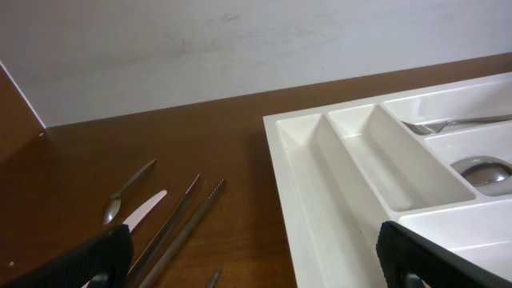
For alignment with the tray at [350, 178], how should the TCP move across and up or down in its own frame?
11.4 centimetres to the right, 10.4 centimetres down
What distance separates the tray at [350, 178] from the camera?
31.5 centimetres
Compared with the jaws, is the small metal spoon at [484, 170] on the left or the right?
Right
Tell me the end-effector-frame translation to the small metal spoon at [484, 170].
26.9 centimetres to the right, 8.9 centimetres down, 18.9 centimetres forward
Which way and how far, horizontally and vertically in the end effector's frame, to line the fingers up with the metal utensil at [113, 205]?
20.0 centimetres to the left, 16.1 centimetres down
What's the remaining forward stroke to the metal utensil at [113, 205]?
21.4 centimetres
